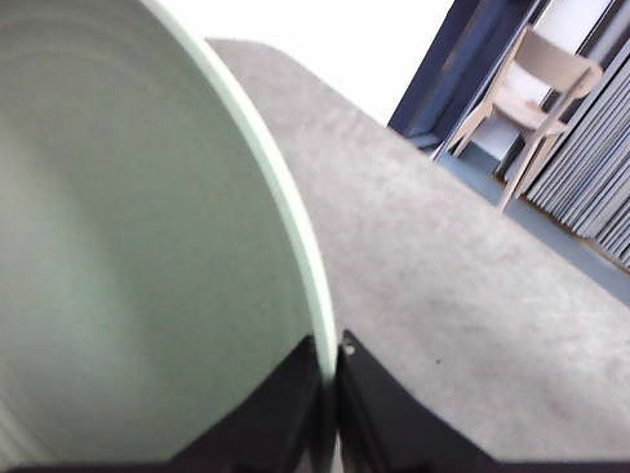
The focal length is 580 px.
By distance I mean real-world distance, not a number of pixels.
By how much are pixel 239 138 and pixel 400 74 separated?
137.9 cm

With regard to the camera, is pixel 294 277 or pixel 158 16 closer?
pixel 158 16

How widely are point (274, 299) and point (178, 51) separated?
0.198 feet

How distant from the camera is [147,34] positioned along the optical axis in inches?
5.19

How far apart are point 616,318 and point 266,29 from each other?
658 mm

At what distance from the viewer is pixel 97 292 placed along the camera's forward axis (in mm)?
173

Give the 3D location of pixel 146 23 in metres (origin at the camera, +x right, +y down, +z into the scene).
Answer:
(-0.037, -0.047, 0.130)

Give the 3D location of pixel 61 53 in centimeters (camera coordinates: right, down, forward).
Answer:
(-6.3, -4.6, 14.9)

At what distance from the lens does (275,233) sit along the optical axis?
135 mm

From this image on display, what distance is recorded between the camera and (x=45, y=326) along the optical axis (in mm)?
185

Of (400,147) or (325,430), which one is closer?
(325,430)

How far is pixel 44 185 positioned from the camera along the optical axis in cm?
16.9

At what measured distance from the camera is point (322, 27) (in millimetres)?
1050

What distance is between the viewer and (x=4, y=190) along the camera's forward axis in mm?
175

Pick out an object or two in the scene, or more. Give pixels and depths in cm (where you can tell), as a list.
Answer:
- beige chair (540, 91)
- green plate (102, 246): 16.7 cm

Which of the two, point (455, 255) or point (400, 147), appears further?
point (400, 147)

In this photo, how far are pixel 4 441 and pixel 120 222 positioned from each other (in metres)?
0.10

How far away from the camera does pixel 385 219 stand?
63.9cm
